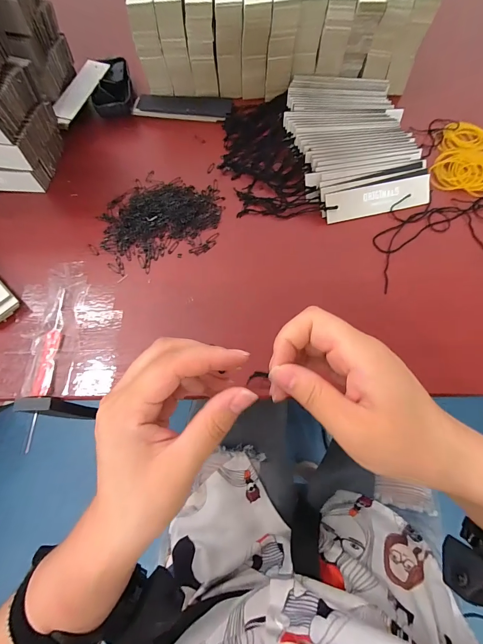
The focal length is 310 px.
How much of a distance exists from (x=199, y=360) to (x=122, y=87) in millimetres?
463

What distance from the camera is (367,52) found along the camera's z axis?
1.339ft

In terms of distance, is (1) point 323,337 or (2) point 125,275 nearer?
(1) point 323,337

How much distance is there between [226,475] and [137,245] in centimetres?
31.0

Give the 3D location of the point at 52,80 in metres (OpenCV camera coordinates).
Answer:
(-0.237, -0.302, 0.392)

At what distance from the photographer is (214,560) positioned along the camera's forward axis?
355 millimetres

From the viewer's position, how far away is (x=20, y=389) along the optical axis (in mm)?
292

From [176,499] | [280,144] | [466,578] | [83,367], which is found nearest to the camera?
[176,499]

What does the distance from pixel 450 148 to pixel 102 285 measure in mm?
468

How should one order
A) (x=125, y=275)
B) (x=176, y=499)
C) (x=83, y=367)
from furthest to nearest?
(x=125, y=275)
(x=83, y=367)
(x=176, y=499)

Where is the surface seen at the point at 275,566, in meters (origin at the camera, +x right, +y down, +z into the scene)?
(0.037, 0.268, 0.343)

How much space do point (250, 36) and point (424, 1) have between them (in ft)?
0.68

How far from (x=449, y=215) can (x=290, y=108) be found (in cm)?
24.0

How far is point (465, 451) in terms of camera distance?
16.6 cm

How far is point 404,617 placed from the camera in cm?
32.7

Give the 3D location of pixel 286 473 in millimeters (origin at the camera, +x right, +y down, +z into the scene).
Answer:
(63, 213, 441)

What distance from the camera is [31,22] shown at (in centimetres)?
34.8

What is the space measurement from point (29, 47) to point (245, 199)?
0.961ft

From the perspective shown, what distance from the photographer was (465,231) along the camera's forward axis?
13.94 inches

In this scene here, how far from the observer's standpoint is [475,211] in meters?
0.37

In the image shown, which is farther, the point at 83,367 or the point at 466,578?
the point at 83,367

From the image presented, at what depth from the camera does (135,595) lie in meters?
0.24

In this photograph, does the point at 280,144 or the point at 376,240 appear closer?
the point at 376,240
